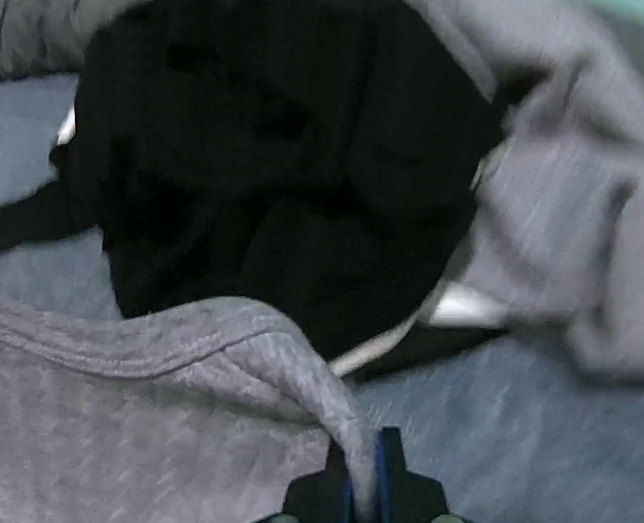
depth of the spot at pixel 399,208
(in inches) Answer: Approx. 8.8 in
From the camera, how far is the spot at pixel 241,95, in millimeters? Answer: Approx. 245 mm
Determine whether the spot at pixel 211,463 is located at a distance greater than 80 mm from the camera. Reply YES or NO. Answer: YES
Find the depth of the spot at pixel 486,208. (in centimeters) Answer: Approx. 23.7 cm
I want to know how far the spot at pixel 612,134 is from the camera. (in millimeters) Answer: Approx. 238 mm
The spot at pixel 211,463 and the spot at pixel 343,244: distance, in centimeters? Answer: Approx. 12.9 cm
